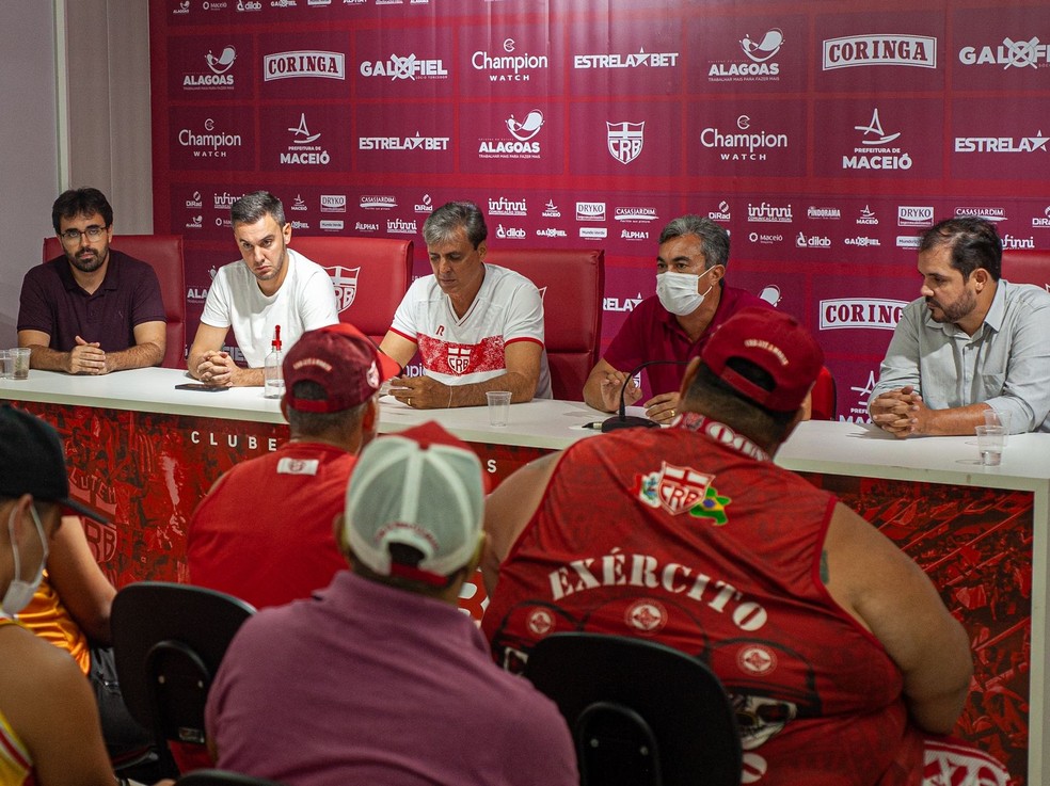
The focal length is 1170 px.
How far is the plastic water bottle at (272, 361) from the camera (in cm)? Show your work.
Endpoints: (276, 324), (278, 398)
Actual size ≈ 19.5 cm
Apparent size = √((278 − 276)² + (398 − 324)²) = 74 px
Distance from the camera = focal length × actual size ÷ apparent size = 1170 × 19.5 ÷ 74 = 308.3 cm
